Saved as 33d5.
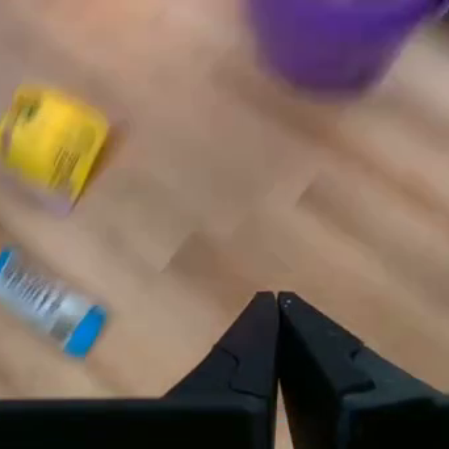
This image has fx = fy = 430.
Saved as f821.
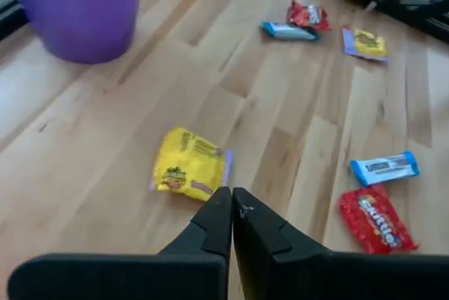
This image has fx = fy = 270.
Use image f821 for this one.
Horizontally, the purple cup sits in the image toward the left.
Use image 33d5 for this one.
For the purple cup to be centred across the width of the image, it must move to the left.
